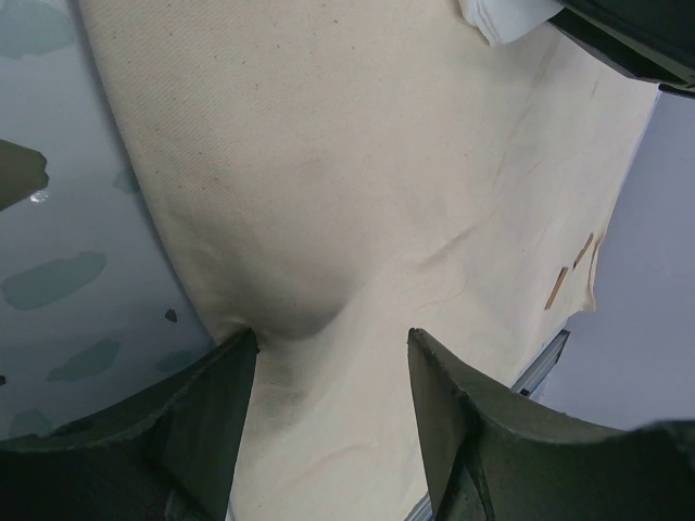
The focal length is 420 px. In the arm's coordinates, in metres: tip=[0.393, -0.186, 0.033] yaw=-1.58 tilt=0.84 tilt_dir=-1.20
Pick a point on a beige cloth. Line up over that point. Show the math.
Beige cloth: at (363, 174)
Where the gripper would land: (292, 308)
Error right in the picture ≈ 0.037 m
Error up in the picture ≈ 0.043 m
Picture right, in the arm's axes = (cos(yaw), sin(yaw)) = (cos(-1.58), sin(-1.58)) = (-0.009, -1.000)
Picture up, in the arm's axes = (-sin(yaw), cos(yaw)) = (1.000, -0.009)
Move = error right · picture right + error up · picture up = 0.037 · (-0.009, -1.000) + 0.043 · (1.000, -0.009) = (0.043, -0.037) m
New position = tip + move = (0.393, -0.186) + (0.043, -0.037) = (0.436, -0.223) m
Length of the move = √(0.043² + (-0.037)²) = 0.057 m
Already lined up (within 0.02 m)? 0.057 ≥ 0.02, so no
